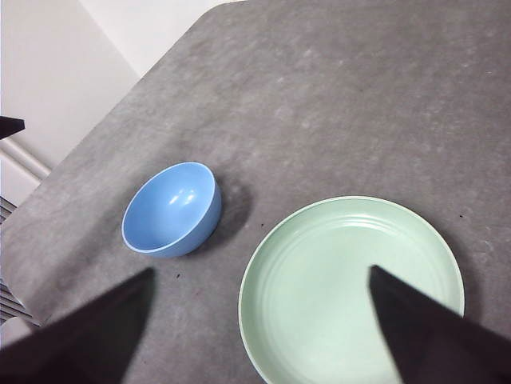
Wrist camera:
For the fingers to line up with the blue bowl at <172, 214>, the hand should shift 12.4 cm to the left.
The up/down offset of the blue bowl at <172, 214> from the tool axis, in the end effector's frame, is 14.0 cm down.
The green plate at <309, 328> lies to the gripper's right.
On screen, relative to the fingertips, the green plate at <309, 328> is lower.
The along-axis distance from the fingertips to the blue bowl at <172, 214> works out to 35.3 cm.
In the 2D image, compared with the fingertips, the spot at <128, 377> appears lower.
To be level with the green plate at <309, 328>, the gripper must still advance 16.1 cm.
